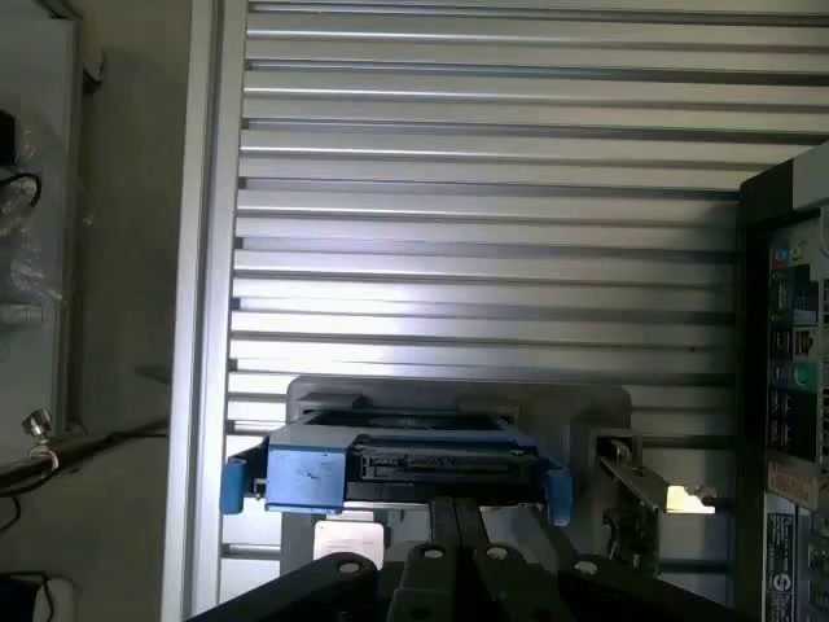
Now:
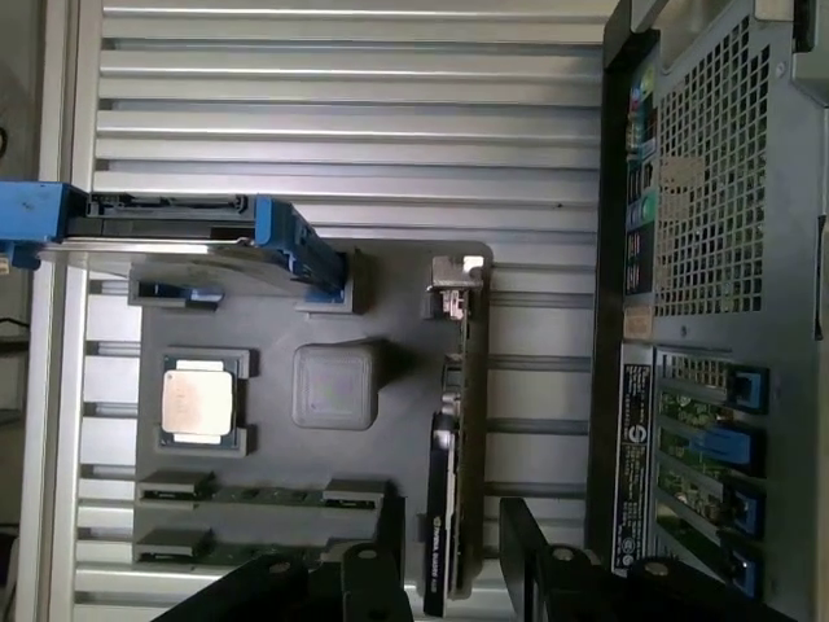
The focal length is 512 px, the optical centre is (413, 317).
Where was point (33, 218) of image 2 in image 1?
[319, 489]
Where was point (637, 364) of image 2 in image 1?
[780, 514]
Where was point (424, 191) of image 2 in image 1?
[561, 334]
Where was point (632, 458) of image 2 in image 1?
[778, 606]
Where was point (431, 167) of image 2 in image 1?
[569, 311]
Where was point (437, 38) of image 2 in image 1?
[572, 182]
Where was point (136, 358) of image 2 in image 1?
hidden
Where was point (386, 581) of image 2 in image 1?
on the gripper
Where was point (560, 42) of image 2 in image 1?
[691, 188]
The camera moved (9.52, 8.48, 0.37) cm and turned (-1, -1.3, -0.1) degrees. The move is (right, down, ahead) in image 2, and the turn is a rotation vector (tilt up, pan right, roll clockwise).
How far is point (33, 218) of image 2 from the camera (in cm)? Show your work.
Match in image 1: (319, 489)
Lens distortion: small
With the camera's turn undone = (319, 489) rotated by (1, 1.3, 0.1) degrees = (331, 478)
Shift in x = 331 − 33 = 298 px
Pixels from centre = 331 − 413 = -82 px
Depth = (focal length × move right − pixels from centre × move ahead) / shift = (512 × 9.52 − (-82) × 0.37) / 298 = (4874.24 − (-30.34)) / 298 = 4904.58 / 298 = 16.5 cm
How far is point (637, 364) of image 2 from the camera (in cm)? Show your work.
Match in image 1: (780, 514)
Lens distortion: small
With the camera's turn undone = (780, 514) rotated by (1, 1.3, 0.1) degrees = (795, 508)
Shift in x = 795 − 637 = 158 px
Pixels from centre = 795 − 413 = 382 px
Depth = (focal length × move right − pixels from centre × move ahead) / shift = (512 × 9.52 − 382 × 0.37) / 158 = (4874.24 − 141.34) / 158 = 4732.9 / 158 = 30.0 cm
